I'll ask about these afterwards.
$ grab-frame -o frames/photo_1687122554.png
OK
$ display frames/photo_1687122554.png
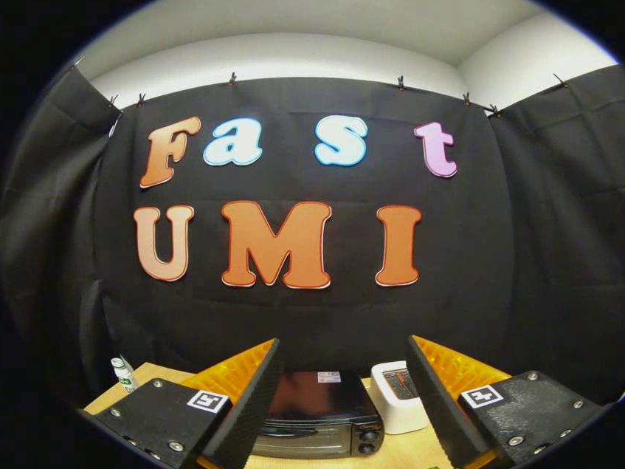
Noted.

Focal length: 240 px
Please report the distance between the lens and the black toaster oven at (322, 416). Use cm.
about 27.6 cm
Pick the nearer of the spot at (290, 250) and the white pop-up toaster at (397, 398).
the white pop-up toaster at (397, 398)
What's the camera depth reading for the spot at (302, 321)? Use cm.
about 71.8 cm
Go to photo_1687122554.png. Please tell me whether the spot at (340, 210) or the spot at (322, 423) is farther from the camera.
the spot at (340, 210)
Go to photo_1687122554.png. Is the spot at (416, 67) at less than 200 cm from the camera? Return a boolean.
true
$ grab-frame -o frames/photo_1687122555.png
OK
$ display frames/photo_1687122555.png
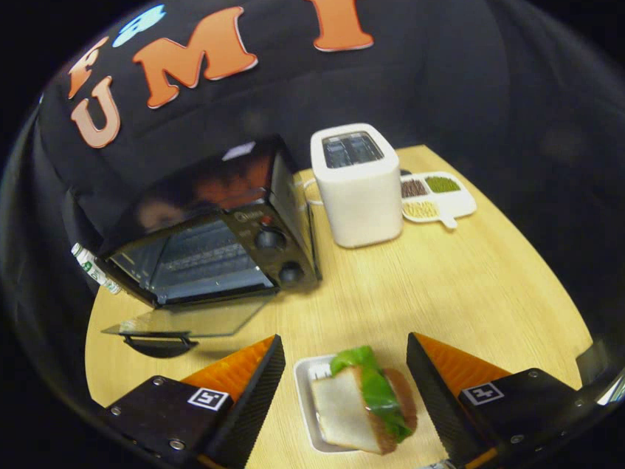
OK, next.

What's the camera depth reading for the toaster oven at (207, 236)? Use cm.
about 45.0 cm
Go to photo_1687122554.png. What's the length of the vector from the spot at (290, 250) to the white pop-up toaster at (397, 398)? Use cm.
about 55.4 cm
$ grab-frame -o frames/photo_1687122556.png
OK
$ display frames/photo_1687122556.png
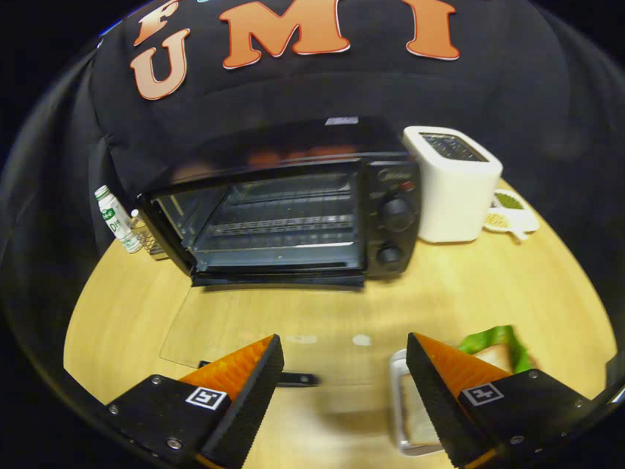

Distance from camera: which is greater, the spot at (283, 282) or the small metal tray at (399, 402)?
the spot at (283, 282)
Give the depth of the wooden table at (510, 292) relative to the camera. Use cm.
about 25.8 cm
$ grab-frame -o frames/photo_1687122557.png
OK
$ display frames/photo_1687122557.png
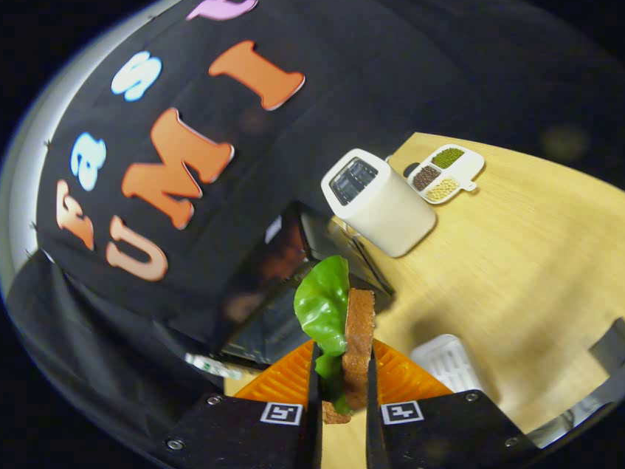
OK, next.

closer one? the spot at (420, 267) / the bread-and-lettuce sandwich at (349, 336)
the bread-and-lettuce sandwich at (349, 336)
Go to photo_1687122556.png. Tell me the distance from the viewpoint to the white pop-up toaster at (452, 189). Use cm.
about 28.1 cm
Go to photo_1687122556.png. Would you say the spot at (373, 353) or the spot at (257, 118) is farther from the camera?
the spot at (257, 118)
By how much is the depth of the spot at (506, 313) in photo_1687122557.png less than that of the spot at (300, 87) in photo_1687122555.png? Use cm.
29.5 cm
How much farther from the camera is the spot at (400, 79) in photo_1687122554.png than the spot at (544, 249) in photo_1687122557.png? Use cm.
72.6 cm
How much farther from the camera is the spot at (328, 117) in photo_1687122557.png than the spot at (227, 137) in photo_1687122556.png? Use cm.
27.2 cm
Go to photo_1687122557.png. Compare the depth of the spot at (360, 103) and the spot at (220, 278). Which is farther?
the spot at (220, 278)
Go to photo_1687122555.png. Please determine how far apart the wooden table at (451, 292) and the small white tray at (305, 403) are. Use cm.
about 26.1 cm
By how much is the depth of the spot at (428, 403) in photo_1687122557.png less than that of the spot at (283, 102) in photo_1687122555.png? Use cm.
49.3 cm
